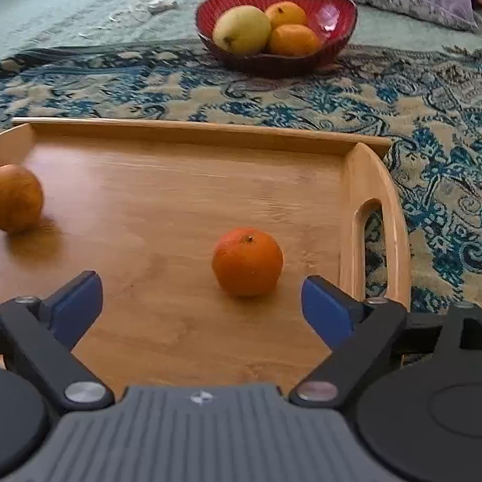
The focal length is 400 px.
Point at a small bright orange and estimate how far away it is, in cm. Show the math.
Location: (247, 262)
Edge pixels: (211, 263), (283, 263)
Size in the image = 283 - 211 = 72 px
Real size ≈ 4.1 cm
Distance = focal length · real size / size in the image = 400 · 4.1 / 72 = 22.8 cm
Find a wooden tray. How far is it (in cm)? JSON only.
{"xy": [155, 173], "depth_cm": 33.1}
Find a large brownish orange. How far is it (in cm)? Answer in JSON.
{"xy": [12, 198], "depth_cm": 26.5}
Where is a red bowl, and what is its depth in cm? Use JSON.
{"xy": [336, 2], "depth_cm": 49.5}
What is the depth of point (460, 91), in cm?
40.8
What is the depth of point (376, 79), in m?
0.44
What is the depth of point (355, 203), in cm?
26.7
